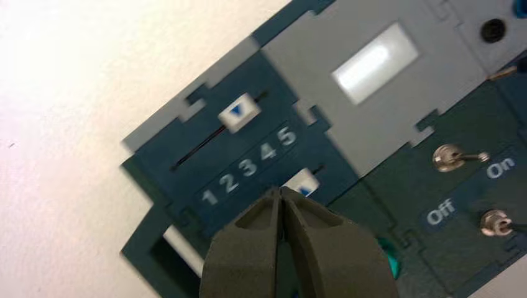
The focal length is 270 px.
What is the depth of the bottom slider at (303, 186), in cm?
15.8
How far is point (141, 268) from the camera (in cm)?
16.7
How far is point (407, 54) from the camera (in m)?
0.160
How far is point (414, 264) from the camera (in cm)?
17.1
